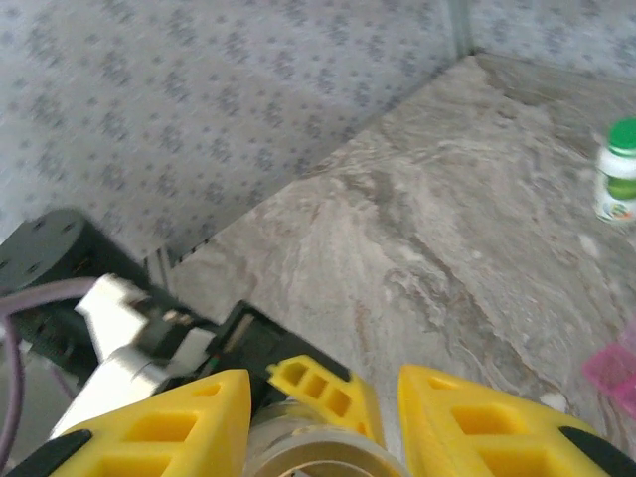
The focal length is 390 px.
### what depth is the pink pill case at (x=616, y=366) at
Roughly 33.5 centimetres.

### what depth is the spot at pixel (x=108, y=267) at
Roughly 20.8 centimetres.

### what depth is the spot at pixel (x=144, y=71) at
Roughly 58.5 centimetres.

